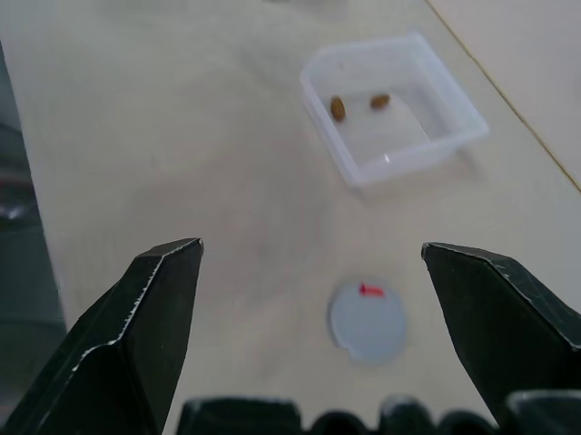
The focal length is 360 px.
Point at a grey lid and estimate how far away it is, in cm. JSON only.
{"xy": [366, 312], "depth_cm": 21.9}
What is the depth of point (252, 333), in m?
0.200
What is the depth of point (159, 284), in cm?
7.1
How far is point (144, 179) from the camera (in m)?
0.231
